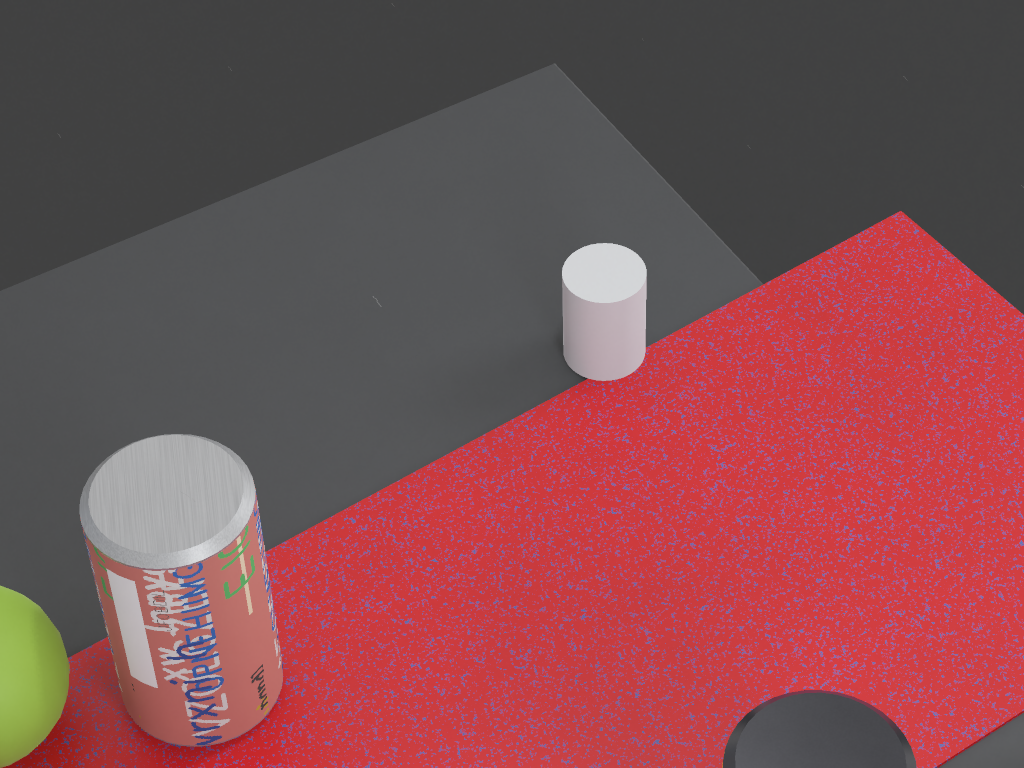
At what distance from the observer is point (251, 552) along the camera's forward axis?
3.173 feet

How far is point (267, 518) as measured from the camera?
1112 mm

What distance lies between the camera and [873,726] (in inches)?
34.69

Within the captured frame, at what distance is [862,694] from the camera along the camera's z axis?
1.039 m

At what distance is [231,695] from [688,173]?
168.4cm

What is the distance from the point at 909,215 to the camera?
258.1 centimetres

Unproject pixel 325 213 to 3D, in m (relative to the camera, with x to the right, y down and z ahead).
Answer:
(-0.090, -0.082, 1.240)

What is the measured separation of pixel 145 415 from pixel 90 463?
3.5 cm

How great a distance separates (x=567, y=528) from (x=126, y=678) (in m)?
0.205

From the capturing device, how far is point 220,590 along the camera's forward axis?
3.153 ft

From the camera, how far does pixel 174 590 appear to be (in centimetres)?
95.1

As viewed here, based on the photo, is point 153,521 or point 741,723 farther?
point 153,521

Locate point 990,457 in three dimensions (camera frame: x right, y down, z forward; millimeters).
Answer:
(209, 32, 1122)

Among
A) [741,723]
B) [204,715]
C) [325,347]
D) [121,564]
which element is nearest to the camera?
[741,723]

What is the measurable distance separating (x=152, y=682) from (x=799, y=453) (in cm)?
30.7

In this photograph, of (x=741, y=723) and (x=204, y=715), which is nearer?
(x=741, y=723)

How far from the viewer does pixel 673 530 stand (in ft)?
3.605
